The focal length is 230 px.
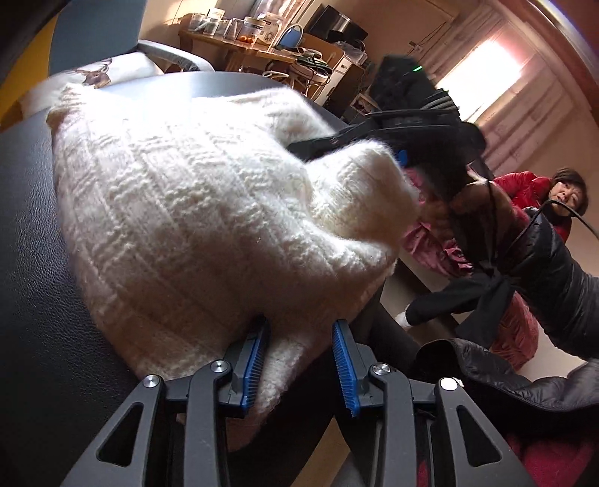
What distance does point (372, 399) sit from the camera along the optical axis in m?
0.063

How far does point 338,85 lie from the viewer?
190.2cm

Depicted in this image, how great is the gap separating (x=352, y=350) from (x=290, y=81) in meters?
1.853

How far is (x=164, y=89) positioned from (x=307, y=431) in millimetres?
503

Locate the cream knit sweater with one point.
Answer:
(195, 210)

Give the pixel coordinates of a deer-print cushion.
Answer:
(97, 75)

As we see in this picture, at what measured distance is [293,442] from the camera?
0.126m

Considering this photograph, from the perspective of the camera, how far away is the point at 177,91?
273 mm

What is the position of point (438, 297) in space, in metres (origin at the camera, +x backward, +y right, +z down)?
(-0.868, 0.609, 0.148)

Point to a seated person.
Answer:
(562,199)

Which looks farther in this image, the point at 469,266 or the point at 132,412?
the point at 469,266

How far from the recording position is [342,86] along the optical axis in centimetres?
193.2

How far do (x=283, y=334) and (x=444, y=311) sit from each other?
0.953m

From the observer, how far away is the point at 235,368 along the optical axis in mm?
77

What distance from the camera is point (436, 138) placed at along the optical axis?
0.141 meters

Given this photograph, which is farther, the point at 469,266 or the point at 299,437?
the point at 469,266

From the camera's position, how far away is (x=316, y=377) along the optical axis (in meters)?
0.161

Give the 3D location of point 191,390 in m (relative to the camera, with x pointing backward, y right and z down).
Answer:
(-0.061, -0.035, 0.042)

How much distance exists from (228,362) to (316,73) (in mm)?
1823

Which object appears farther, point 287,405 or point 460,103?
point 460,103
